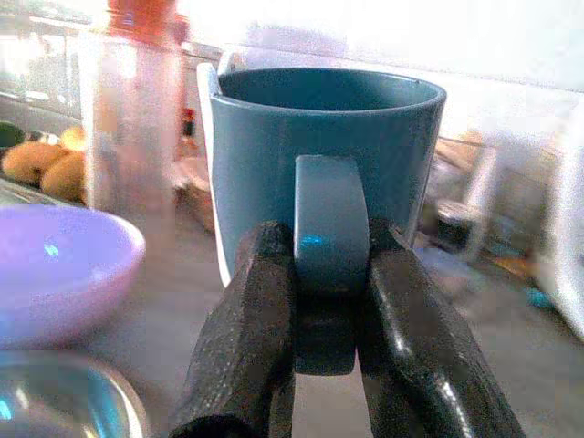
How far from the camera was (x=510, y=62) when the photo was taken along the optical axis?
483mm

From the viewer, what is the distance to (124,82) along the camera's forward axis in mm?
313

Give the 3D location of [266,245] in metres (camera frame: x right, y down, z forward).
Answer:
(-0.006, 0.007, 0.079)

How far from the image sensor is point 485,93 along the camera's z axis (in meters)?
0.495

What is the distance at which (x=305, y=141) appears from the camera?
0.090 metres

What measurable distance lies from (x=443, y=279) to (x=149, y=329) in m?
0.294

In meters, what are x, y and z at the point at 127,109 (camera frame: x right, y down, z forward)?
(-0.143, -0.092, 0.319)

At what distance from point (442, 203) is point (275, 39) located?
37.3 cm

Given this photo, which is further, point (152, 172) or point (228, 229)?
point (152, 172)

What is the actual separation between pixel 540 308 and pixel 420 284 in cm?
40.7

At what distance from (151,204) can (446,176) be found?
390mm

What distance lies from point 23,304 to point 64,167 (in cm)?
33.0

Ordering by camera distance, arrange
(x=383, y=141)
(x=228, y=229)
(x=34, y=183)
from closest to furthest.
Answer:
(x=383, y=141) → (x=228, y=229) → (x=34, y=183)

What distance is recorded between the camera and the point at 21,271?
0.876 ft

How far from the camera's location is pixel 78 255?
284mm

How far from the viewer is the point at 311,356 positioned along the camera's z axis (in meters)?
0.078

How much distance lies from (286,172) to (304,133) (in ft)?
0.036

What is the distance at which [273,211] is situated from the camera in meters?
0.098

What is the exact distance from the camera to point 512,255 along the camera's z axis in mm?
518

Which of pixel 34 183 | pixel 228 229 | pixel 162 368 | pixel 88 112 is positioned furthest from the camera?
pixel 34 183

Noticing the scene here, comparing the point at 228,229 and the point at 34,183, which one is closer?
the point at 228,229

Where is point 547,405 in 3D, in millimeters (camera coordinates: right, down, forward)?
(174, 130, 252)

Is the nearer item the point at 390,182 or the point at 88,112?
the point at 390,182
